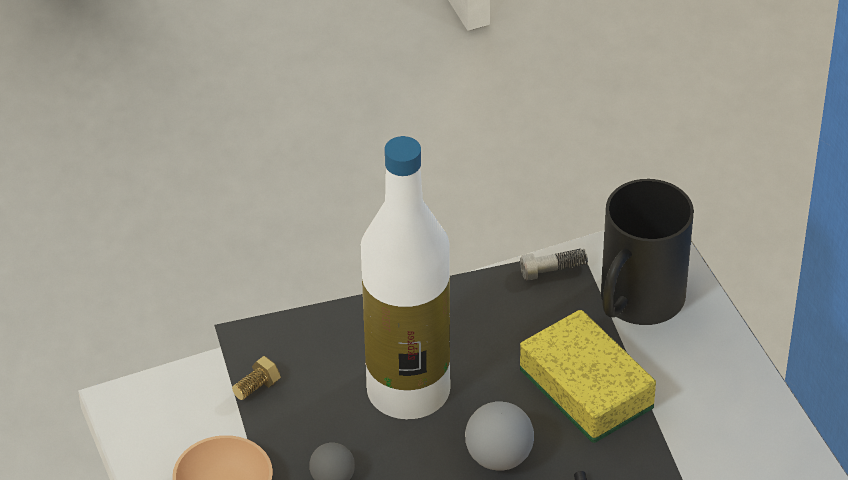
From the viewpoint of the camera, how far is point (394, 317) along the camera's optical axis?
7.061ft

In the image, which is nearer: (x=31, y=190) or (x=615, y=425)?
(x=615, y=425)

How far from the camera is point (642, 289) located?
2.289 meters

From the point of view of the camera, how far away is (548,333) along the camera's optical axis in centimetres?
226.8

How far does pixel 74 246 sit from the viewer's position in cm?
352.3

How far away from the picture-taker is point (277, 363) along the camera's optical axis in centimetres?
229.6

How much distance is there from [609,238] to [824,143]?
11.81 inches

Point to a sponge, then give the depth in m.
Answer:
(587,375), 2.233 m

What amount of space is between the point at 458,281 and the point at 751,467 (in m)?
0.341

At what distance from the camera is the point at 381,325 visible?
2167 mm

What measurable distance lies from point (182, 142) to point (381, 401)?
4.874 ft

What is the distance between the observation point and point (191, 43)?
12.525 feet

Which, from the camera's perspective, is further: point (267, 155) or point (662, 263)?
point (267, 155)

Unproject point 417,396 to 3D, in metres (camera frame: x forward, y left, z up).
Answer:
(2.228, 0.006, -0.139)

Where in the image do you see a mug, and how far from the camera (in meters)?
(646, 251), 2.253 meters

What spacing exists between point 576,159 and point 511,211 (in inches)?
5.61

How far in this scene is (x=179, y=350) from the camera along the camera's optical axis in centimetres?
338.6

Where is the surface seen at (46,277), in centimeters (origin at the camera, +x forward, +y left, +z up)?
(348.2, 52.5, -5.2)

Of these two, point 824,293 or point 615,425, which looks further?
point 824,293
